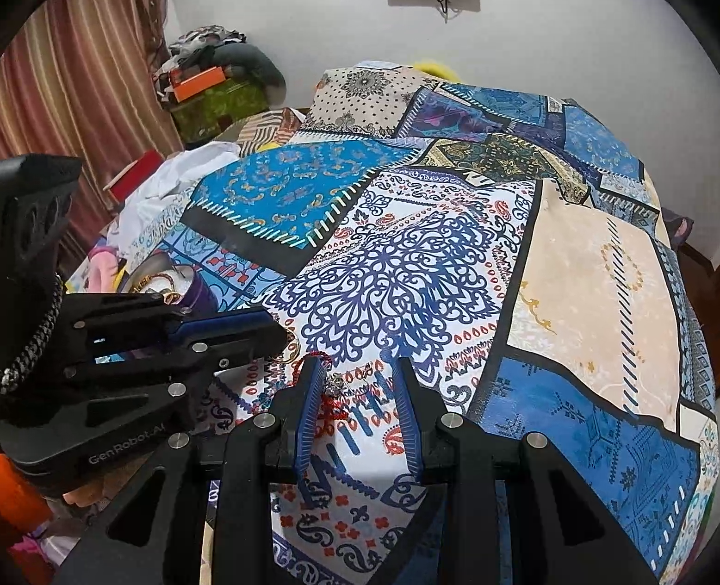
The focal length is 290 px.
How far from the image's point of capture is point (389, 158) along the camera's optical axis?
358 millimetres

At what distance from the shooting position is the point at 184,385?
0.278 ft

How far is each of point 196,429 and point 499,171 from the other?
40.2 centimetres

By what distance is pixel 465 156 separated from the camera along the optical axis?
1.113 ft

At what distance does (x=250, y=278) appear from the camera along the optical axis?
0.229 m

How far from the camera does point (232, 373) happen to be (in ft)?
0.445

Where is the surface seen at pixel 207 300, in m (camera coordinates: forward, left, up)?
(0.196, 0.116, -0.006)

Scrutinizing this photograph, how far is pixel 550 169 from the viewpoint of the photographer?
1.031 ft

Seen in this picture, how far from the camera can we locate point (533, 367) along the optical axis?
115 millimetres

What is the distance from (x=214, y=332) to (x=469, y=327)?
0.125 metres

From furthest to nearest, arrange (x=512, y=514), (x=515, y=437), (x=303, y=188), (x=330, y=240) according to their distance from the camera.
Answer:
(x=303, y=188)
(x=330, y=240)
(x=515, y=437)
(x=512, y=514)

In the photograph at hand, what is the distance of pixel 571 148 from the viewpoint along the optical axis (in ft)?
1.306

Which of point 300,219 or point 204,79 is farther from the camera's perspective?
point 204,79

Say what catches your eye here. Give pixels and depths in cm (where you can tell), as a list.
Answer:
- curtain (62, 83)
- tin (196, 287): 18.5 cm
- red cord bracelet (328, 402)

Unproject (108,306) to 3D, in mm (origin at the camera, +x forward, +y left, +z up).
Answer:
(111, 136, -7)

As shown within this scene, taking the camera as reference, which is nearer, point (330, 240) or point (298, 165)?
point (330, 240)

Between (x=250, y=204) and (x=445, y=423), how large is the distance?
29.1cm

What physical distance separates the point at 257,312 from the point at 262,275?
0.296 feet
